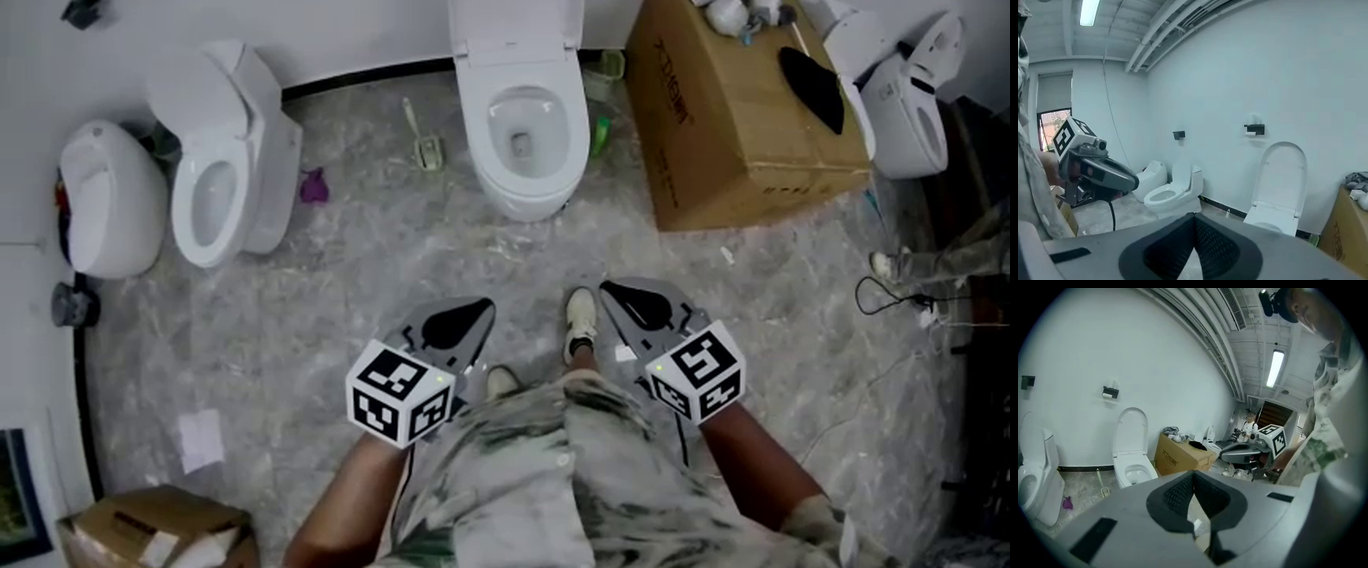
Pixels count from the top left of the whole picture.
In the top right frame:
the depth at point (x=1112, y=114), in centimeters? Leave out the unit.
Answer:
219.7
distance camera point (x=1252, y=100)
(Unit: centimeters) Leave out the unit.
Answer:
111.1
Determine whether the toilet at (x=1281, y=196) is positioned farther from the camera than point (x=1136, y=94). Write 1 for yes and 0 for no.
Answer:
0
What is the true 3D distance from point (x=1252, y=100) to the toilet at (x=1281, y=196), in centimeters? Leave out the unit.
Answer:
91.4
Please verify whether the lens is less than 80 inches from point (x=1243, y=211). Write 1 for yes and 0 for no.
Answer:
1
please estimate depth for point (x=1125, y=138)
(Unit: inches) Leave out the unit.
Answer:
92.6
